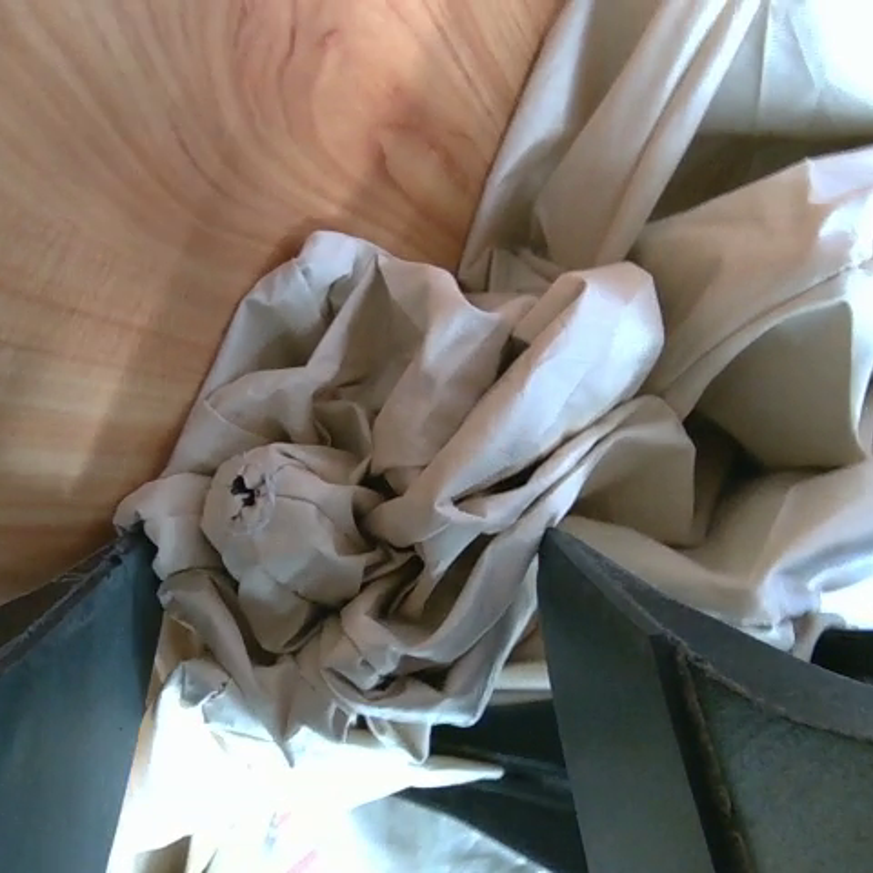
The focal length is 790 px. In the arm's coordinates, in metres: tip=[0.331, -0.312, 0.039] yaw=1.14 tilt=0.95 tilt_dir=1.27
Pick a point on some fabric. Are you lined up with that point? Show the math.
Fabric: pixel (757, 350)
Spot straight below the gripper: (349, 536)
Error right in the image: about 0.066 m
Error up in the image: about 0.026 m
Image right, in the arm's axes = (cos(yaw), sin(yaw)) = (cos(1.14), sin(1.14)) = (0.418, 0.909)
Image up, in the arm's axes = (-sin(yaw), cos(yaw)) = (-0.909, 0.418)
Move = error right * image right + error up * image up = 0.066 * (0.418, 0.909) + 0.026 * (-0.909, 0.418) = (0.004, 0.071) m
Target = tip + move = (0.331, -0.312) + (0.004, 0.071) = (0.335, -0.241) m
Length of the move = sqrt(0.004^2 + 0.071^2) = 0.071 m
Lined up (within 0.02 m)? 0.071 >= 0.02, so no
